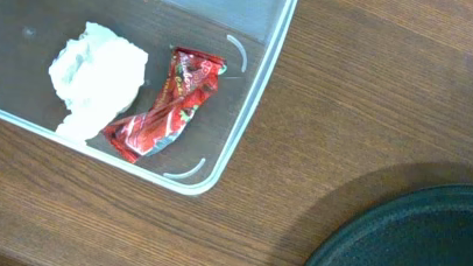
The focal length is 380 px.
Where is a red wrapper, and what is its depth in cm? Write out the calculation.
Location: (140, 134)
Edges: (121, 154), (210, 54)
Span in pixels = sqrt((210 - 121)**2 + (154 - 54)**2) = 134 px
Actual span ~ 11.2 cm
Depth = focal length * actual span / span in pixels = 380 * 11.2 / 134 = 31.8 cm
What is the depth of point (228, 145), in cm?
33.3
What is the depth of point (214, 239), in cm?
32.1
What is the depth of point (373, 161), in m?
0.340
